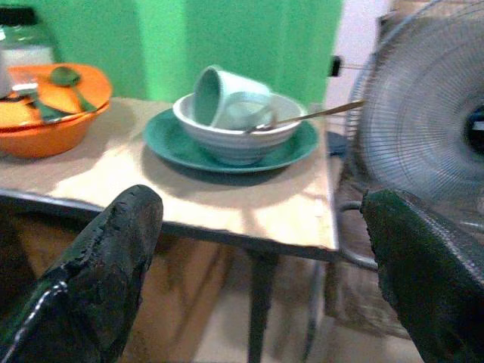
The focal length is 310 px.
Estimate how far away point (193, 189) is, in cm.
31.9
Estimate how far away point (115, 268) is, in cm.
6.6
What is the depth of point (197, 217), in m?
0.284
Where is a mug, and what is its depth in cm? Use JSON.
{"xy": [231, 101], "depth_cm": 32.3}
